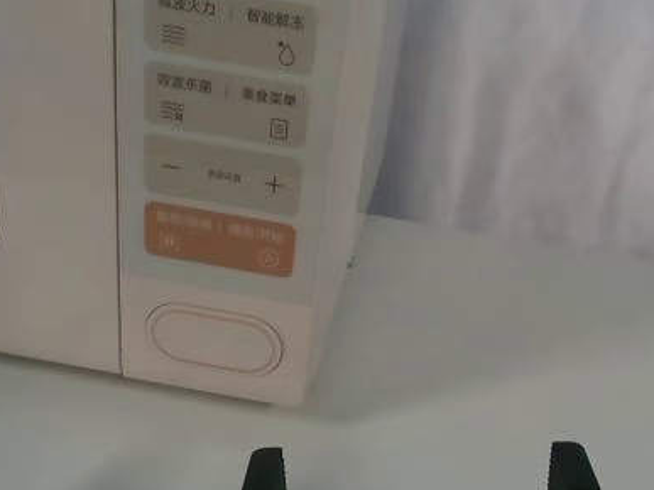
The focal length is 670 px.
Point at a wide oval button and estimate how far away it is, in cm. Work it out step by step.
Position in the image: (213, 342)
Endpoints: (148, 328), (281, 351)
Size in pixels = sqrt((281 - 148)^2 + (351 - 328)^2) = 135 px
Real size ≈ 5.6 cm
Distance from the camera = focal length * real size / size in pixels = 670 * 5.6 / 135 = 27.8 cm
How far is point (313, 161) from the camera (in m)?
0.238
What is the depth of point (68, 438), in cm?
26.6
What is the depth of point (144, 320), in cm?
27.2
